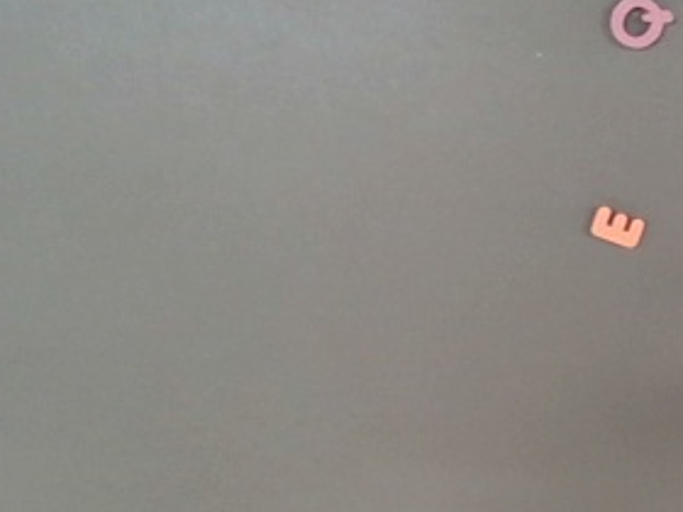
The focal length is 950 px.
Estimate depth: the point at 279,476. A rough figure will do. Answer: 689 mm.
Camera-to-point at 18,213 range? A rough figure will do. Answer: 699 mm.
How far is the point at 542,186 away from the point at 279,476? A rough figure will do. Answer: 279 mm.
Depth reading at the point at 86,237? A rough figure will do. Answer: 692 mm.
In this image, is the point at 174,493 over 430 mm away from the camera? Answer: Yes.
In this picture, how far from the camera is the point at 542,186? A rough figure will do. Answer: 619 mm.
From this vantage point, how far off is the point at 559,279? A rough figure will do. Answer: 626 mm.
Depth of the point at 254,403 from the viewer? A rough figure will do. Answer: 685 mm.
